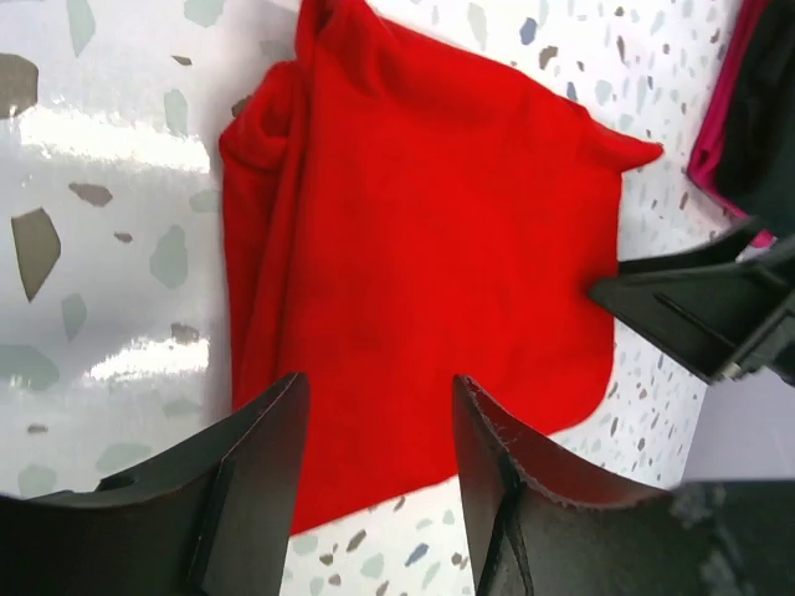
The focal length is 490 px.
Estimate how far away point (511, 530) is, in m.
0.070
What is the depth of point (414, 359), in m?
0.219
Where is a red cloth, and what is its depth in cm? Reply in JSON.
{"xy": [420, 201], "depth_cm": 20.2}
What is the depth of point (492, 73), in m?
0.193
